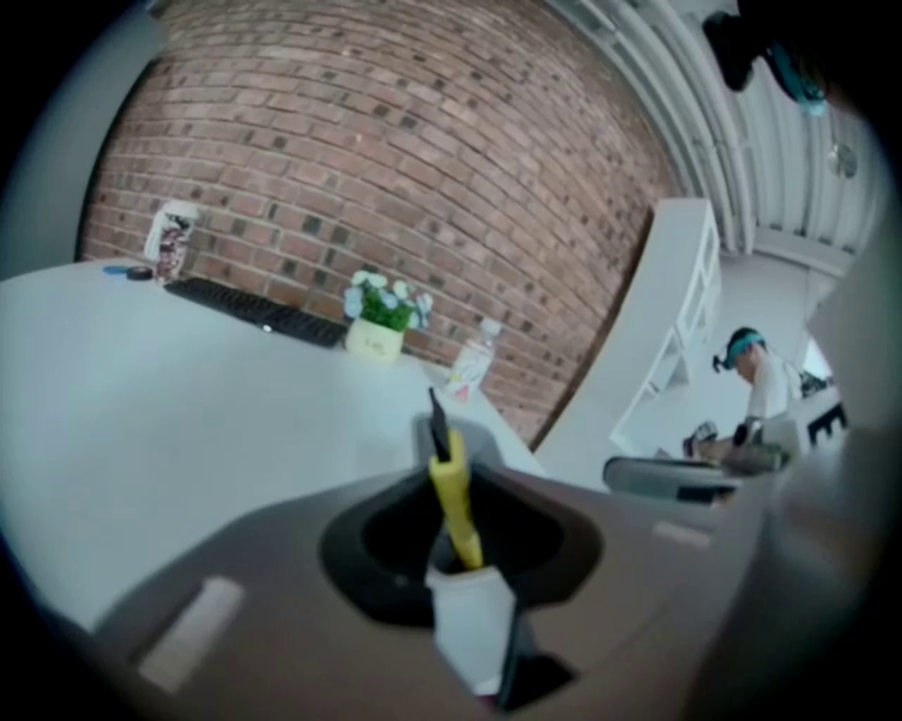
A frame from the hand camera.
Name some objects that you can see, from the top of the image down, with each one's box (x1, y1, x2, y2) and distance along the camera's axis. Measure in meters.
- potted flower plant: [344, 270, 433, 362]; 0.408 m
- clear plastic bottle: [445, 318, 502, 401]; 0.408 m

